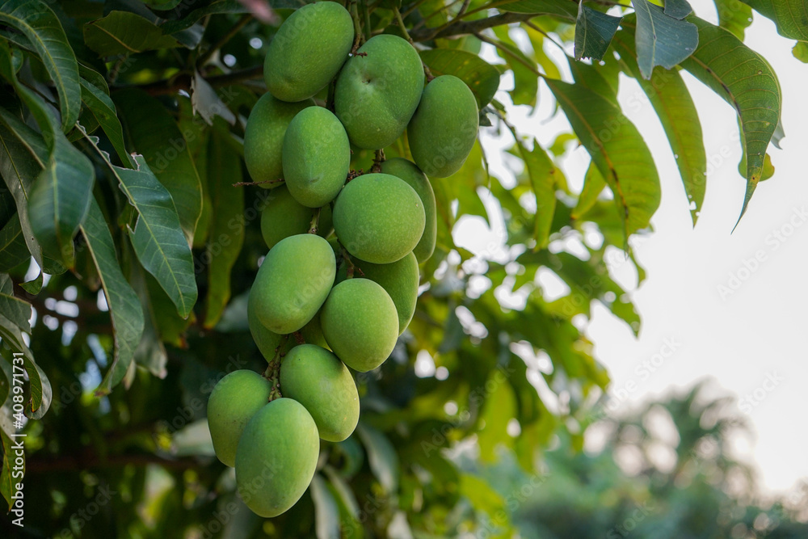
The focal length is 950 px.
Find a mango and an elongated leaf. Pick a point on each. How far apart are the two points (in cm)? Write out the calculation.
Mango: pixel (276, 457), depth: about 73.9 cm
Elongated leaf: pixel (740, 91), depth: about 92.7 cm
Offset in the image plane: about 53.6 cm
Depth offset = 92.7 - 73.9 = 18.8 cm
Distance = sqrt(offset in the image plane^2 + depth offset^2) = sqrt(53.6^2 + 18.8^2) = 56.8 cm
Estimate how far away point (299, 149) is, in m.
0.819
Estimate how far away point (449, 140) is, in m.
0.875
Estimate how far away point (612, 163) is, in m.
1.110
